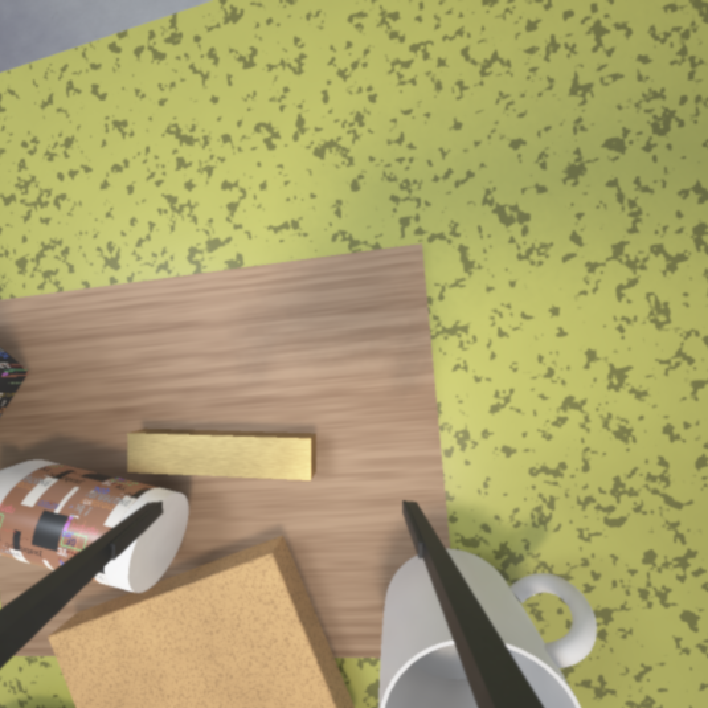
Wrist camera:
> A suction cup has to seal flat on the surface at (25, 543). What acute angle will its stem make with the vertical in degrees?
6°
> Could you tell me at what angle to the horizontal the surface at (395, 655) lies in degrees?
89°
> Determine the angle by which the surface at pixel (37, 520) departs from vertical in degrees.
68°
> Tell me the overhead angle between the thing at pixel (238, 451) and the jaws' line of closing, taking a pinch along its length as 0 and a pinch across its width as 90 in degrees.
0°
